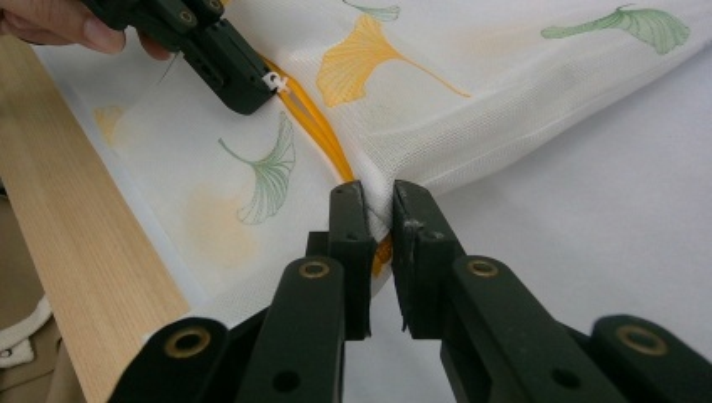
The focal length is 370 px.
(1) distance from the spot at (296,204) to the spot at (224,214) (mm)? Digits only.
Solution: 41
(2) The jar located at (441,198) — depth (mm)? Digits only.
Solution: no jar visible
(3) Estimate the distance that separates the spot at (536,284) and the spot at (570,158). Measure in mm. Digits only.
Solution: 59
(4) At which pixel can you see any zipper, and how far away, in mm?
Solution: (314,126), 165 mm
